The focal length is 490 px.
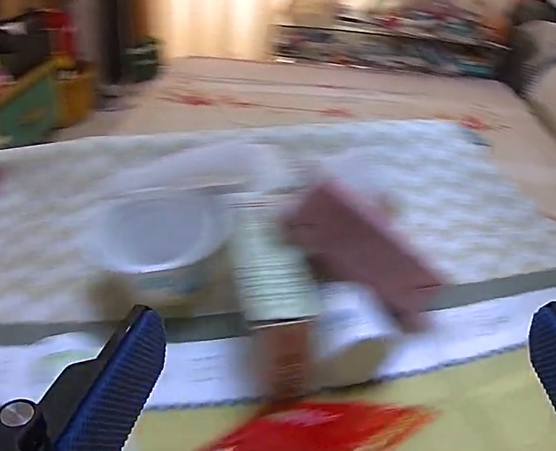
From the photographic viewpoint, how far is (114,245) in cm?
34.5

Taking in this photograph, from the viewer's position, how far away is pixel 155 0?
8.676 feet

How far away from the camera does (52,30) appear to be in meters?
1.968

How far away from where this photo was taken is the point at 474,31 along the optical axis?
2.423 metres

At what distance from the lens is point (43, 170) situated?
18.03 inches

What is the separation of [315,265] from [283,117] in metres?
1.653

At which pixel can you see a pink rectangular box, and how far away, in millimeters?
(362, 250), 294 millimeters

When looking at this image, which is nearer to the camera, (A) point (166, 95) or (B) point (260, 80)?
(A) point (166, 95)

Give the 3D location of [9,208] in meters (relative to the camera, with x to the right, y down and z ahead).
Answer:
(-0.263, -0.012, 0.427)

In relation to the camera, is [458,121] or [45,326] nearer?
[45,326]

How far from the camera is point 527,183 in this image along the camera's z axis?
59.48 inches

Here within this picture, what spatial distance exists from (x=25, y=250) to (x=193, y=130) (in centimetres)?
144.3

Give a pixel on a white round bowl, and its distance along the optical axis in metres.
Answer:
(158, 231), 0.360 metres

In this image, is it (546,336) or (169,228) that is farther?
(169,228)

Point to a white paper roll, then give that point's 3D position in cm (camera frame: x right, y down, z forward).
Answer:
(353, 333), at (4.2, 6.2, 27.2)

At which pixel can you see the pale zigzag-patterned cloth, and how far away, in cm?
(464, 198), 46.5 cm

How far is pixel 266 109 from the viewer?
6.410 ft

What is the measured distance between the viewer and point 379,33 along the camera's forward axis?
8.149 feet

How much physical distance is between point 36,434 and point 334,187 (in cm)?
22.6

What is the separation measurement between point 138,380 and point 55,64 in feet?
7.333

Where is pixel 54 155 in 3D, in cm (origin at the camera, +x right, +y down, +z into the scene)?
(-23.4, -6.7, 46.8)
